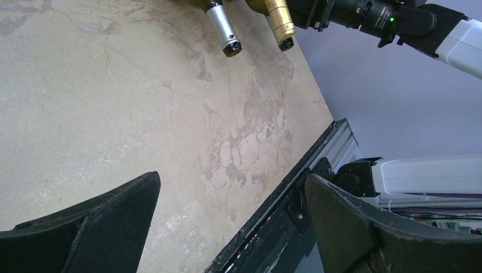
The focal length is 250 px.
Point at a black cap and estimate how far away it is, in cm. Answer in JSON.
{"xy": [233, 48], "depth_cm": 35.6}
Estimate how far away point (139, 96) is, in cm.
33.8
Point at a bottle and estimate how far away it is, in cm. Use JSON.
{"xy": [216, 16], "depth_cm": 34.9}
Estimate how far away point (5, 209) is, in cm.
22.8
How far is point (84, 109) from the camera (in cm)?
29.0
